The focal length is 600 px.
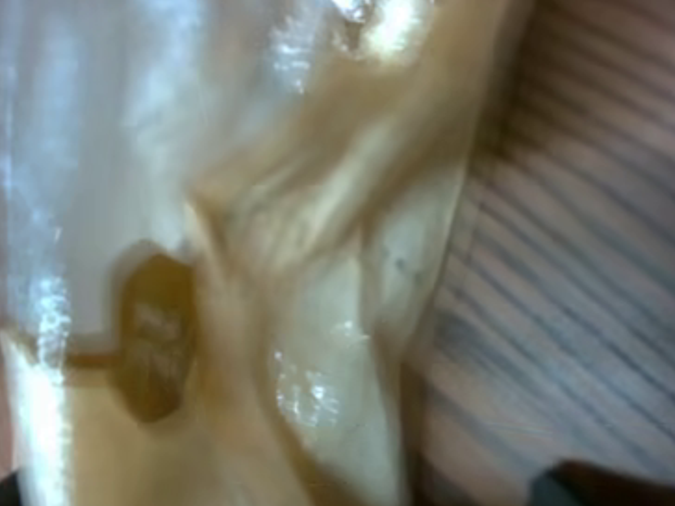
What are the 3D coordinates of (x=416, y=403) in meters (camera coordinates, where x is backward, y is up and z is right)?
(-0.111, -0.028, 0.014)

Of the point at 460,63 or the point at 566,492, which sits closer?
the point at 566,492

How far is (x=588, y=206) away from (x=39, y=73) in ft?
0.545

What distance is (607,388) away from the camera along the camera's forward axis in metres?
0.095

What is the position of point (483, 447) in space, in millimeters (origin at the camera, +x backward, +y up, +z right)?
(-104, -34, 25)

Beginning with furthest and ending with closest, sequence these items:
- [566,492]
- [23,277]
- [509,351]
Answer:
1. [23,277]
2. [509,351]
3. [566,492]

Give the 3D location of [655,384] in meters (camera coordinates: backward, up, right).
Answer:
(-0.091, -0.020, 0.048)

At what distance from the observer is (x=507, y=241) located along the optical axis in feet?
0.348

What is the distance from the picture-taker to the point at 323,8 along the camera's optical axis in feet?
0.374

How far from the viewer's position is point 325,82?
0.110 meters

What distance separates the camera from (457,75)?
0.105 meters

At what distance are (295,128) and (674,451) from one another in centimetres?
7.9

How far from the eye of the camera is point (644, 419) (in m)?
0.092

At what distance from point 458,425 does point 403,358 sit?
15 millimetres

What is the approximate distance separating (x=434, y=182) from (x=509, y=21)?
31 millimetres

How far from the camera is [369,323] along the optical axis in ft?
0.342

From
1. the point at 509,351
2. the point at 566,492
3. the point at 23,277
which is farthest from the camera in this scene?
the point at 23,277

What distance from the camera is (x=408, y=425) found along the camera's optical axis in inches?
4.33

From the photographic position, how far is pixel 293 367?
0.333 feet

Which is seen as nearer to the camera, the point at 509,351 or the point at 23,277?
the point at 509,351
